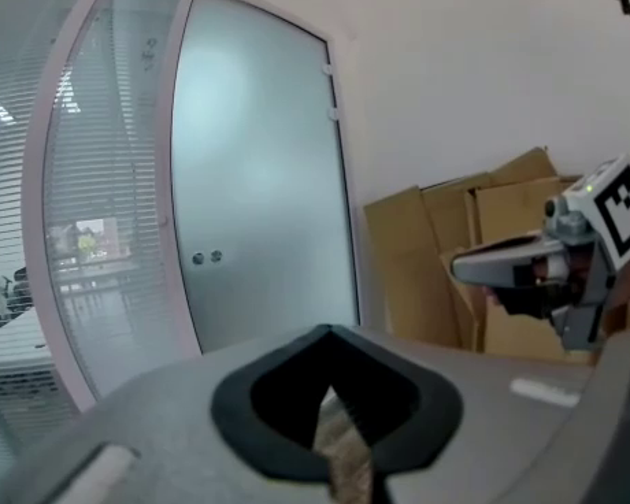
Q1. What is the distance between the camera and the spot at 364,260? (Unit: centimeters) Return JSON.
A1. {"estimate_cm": 115.9}

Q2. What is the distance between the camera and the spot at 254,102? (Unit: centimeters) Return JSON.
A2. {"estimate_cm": 70.9}

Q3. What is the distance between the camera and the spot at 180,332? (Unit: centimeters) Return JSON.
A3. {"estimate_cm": 59.9}

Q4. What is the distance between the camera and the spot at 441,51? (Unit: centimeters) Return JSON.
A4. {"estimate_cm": 66.8}

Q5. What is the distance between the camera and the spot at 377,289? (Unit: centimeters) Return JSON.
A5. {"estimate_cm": 124.8}

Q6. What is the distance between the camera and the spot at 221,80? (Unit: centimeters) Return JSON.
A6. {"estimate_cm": 60.4}

